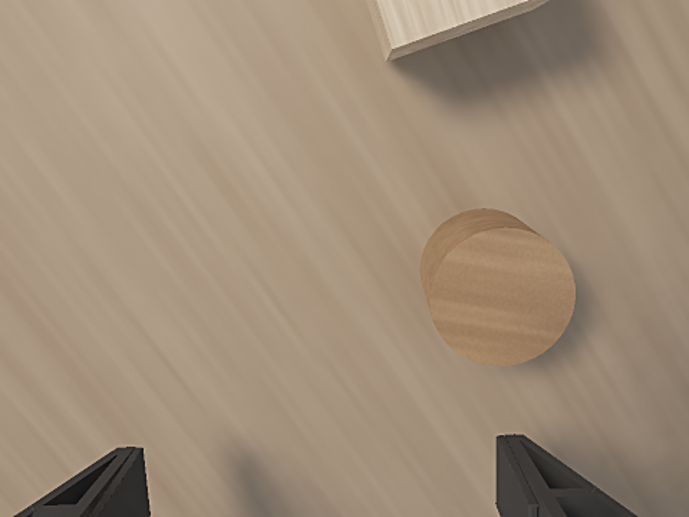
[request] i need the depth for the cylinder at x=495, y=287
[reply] 14.7 cm.
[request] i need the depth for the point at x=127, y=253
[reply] 17.6 cm.
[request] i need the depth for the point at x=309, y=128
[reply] 16.7 cm.
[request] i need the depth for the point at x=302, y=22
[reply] 16.0 cm.
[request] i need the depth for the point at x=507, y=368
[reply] 18.1 cm.
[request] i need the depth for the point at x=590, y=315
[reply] 17.6 cm.
